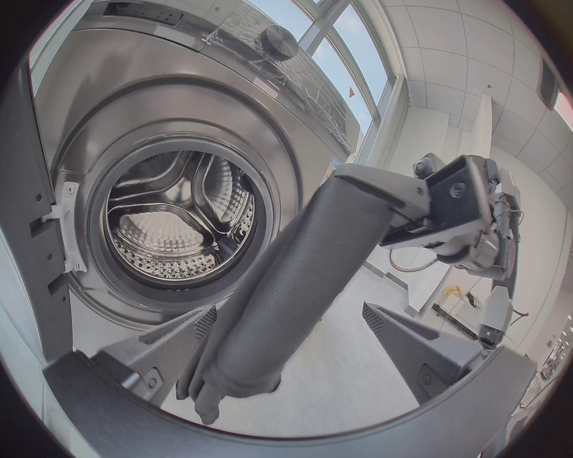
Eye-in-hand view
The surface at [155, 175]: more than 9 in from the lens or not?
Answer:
Yes.
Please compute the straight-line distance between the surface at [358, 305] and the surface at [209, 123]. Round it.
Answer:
140 cm.
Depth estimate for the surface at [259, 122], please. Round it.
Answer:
20 cm.
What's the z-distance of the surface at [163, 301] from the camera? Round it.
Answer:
23 cm.
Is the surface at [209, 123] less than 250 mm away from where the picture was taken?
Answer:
Yes.
